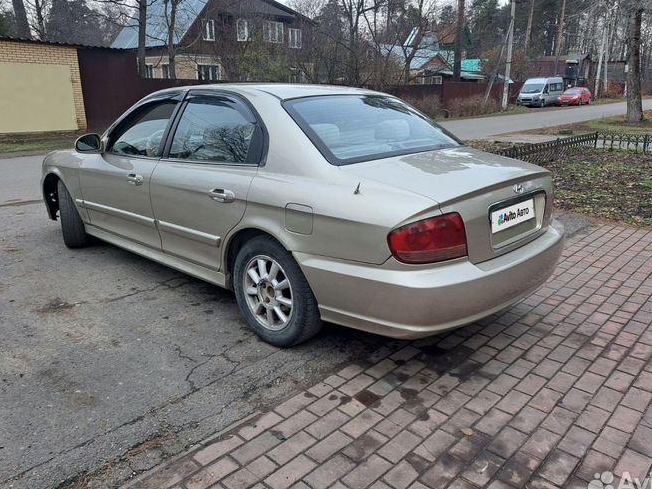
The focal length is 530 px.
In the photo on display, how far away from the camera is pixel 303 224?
3.03m

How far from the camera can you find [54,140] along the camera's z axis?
57.9 feet

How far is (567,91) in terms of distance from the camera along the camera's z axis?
136ft

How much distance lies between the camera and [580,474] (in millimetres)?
2314

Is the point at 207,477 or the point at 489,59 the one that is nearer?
the point at 207,477

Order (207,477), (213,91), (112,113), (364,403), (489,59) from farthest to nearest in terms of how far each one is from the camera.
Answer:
(489,59), (112,113), (213,91), (364,403), (207,477)

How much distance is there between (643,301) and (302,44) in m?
24.8

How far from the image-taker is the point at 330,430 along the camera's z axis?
2.63 metres

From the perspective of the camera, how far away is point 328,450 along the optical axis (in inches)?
97.9

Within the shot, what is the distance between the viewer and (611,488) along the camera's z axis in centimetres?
223

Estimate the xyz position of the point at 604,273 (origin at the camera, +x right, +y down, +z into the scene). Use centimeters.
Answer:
(248, 26, 473)

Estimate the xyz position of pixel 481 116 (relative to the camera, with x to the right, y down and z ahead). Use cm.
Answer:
(877, -722, 2992)

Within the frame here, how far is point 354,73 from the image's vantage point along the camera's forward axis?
84.6ft

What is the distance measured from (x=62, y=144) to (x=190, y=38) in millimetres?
16094

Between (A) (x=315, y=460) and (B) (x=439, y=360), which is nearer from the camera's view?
(A) (x=315, y=460)

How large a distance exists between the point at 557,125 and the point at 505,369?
22.1 metres

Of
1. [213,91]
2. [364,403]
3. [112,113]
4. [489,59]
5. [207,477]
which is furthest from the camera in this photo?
[489,59]

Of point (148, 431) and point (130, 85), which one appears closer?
point (148, 431)

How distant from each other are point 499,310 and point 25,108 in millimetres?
18365

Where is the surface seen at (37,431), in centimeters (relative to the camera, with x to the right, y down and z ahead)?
(-140, 91, 262)

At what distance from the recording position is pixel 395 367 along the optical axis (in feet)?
10.6

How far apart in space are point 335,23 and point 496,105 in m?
12.4

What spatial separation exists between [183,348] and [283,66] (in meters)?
22.6
